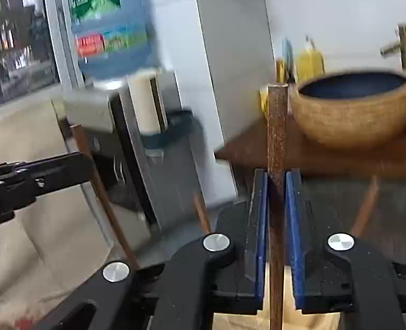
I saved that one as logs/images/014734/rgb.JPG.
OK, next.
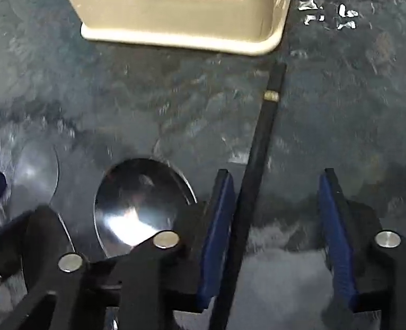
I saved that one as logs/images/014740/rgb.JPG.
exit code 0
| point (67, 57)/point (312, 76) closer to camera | point (312, 76) |
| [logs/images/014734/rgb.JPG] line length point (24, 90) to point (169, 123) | 59.4cm |
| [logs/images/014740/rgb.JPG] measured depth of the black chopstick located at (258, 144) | 14.2cm |
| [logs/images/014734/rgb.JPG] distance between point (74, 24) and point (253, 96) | 68.7cm |
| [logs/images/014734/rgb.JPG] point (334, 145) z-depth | 81.5cm |
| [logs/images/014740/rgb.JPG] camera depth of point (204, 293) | 7.6cm |
